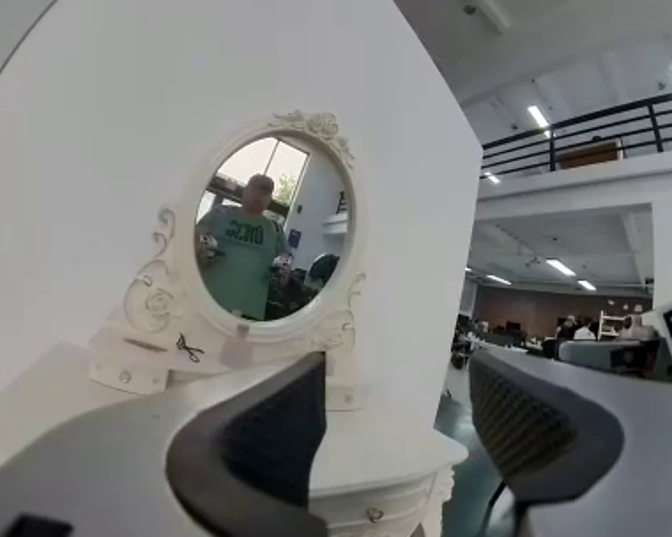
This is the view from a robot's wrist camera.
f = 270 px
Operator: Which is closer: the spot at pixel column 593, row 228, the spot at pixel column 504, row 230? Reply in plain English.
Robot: The spot at pixel column 593, row 228 sits closer.
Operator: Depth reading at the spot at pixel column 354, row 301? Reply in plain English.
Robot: Estimated at 0.89 meters.
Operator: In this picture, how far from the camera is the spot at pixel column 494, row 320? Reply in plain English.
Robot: About 6.05 meters.
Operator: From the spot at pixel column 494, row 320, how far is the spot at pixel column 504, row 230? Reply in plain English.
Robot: Roughly 3.31 meters.
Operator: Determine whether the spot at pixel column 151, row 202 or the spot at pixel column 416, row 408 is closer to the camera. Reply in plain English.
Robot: Pretty sure it's the spot at pixel column 151, row 202.
